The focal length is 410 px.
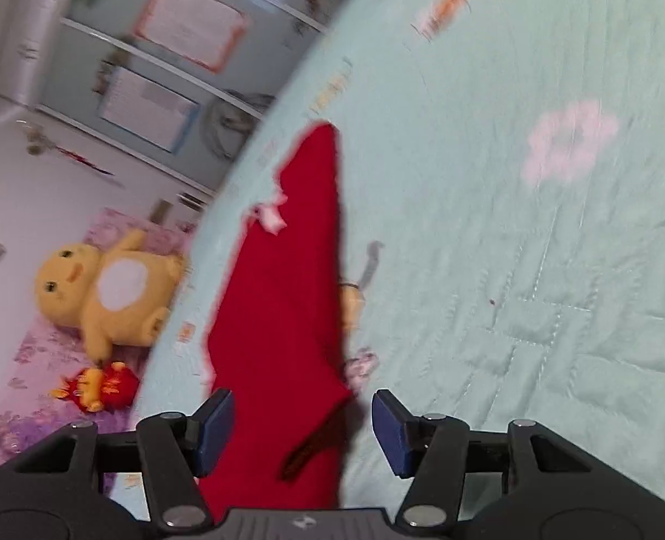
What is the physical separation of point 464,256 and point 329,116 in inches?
19.22

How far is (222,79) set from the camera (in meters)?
2.247

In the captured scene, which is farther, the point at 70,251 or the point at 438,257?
the point at 70,251

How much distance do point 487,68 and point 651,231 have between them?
19.6 cm

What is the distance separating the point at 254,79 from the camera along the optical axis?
7.412 ft

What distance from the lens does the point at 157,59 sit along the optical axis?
6.946ft

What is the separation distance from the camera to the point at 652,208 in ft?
0.362

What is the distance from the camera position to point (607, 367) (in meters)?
0.111

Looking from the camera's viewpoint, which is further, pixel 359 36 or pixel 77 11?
pixel 77 11

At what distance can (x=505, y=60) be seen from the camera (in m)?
0.237

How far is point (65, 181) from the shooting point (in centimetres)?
204.4

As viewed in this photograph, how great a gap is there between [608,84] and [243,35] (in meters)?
2.403

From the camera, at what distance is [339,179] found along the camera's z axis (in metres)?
0.425

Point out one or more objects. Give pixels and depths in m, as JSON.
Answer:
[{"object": "yellow plush toy", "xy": [101, 287], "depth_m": 1.360}]

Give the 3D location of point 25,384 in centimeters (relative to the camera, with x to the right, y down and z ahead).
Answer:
(-113.7, 40.5, 115.9)

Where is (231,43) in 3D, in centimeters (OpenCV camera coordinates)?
(-57.1, -135.3, 210.2)

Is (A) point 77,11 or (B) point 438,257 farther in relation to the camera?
(A) point 77,11

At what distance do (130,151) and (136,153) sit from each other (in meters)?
0.047
